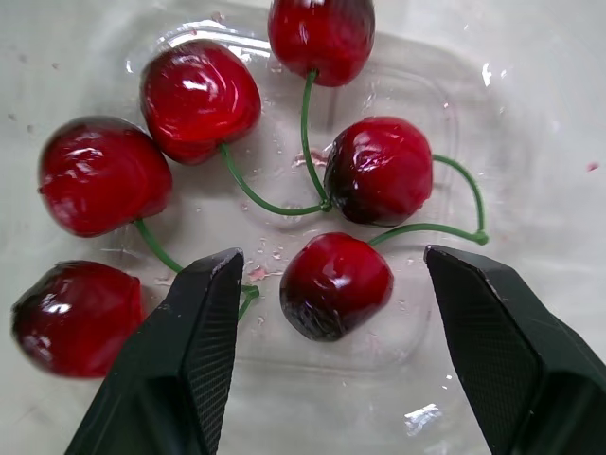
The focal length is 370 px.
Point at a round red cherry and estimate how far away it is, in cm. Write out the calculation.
Pixel: (337, 282)
Opposite edges: (294, 326), (372, 248)
Apparent size = √((372 − 294)² + (326 − 248)²) = 110 px
Actual size ≈ 3.0 cm
Distance = focal length × actual size / apparent size = 370 × 3.0 / 110 = 10.1 cm
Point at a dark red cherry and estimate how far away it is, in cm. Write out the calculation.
Pixel: (380, 174)
Opposite edges: (378, 118), (378, 225)
Apparent size = 225 − 118 = 107 px
Actual size ≈ 2.9 cm
Distance = focal length × actual size / apparent size = 370 × 2.9 / 107 = 10.0 cm
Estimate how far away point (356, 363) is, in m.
0.12
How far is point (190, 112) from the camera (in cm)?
9.3
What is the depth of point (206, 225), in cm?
11.4
